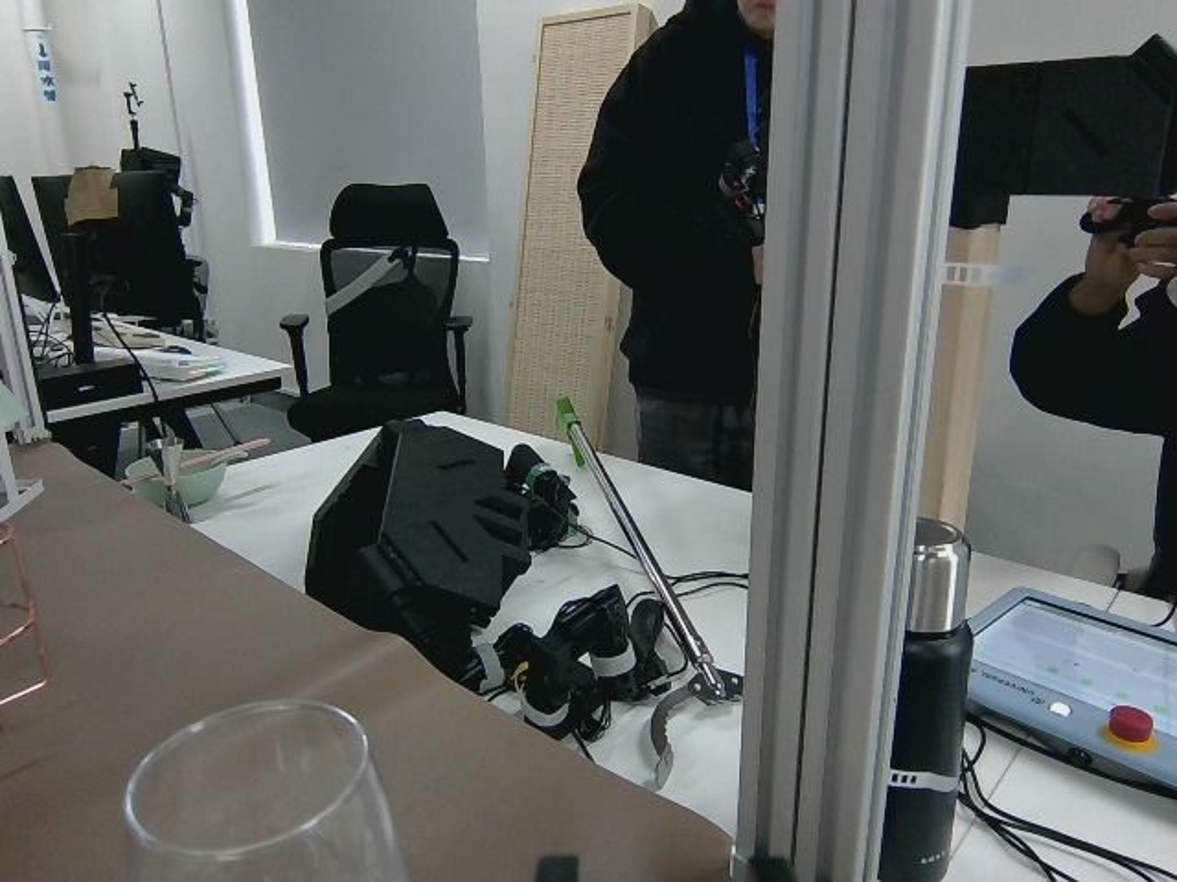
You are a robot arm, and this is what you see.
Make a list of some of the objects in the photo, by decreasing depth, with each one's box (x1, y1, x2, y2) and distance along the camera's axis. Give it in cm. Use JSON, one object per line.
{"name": "wooden rattan panel", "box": [506, 6, 655, 445], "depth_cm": 271.2}
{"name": "black monitor", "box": [33, 171, 202, 325], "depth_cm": 190.0}
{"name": "green bowl", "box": [125, 448, 228, 507], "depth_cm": 120.6}
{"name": "black monitor", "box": [953, 35, 1177, 228], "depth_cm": 75.5}
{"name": "silver reacher grabber tool", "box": [557, 397, 739, 704], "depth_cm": 75.0}
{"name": "black thermos bottle", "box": [879, 518, 973, 882], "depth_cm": 53.0}
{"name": "aluminum profile post", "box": [732, 0, 969, 882], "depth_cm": 29.5}
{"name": "clear glass cup", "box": [123, 700, 408, 882], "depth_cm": 25.1}

